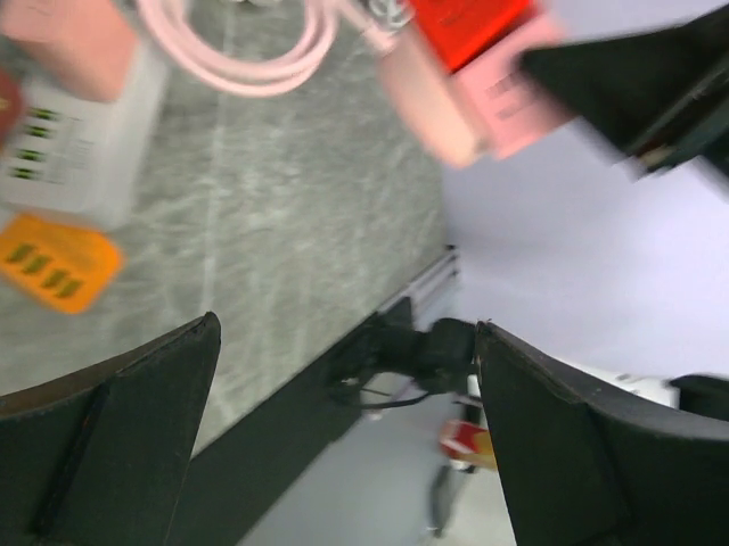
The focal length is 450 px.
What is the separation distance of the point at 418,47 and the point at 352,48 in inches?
10.83

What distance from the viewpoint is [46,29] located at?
0.189 meters

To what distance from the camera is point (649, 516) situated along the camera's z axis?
0.060 m

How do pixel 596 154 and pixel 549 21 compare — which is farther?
pixel 596 154

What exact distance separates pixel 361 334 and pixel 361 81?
311 mm

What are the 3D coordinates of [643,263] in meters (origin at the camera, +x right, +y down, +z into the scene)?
(0.419, -0.019, 0.661)

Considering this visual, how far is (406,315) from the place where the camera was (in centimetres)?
67.1

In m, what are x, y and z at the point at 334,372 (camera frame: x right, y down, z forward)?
(-0.034, 0.115, 0.529)

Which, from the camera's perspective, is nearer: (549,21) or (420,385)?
(549,21)

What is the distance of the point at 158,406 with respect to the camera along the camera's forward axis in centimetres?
10.7

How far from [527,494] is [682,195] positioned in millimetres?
661

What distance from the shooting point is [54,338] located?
10.97 inches

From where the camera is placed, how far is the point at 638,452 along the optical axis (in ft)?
0.195

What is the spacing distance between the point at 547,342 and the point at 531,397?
76.3 centimetres

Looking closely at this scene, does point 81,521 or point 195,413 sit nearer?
point 81,521

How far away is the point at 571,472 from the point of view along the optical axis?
0.078 meters

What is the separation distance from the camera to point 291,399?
47.5 centimetres

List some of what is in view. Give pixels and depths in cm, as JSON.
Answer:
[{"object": "strip", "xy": [68, 148], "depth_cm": 22.3}]
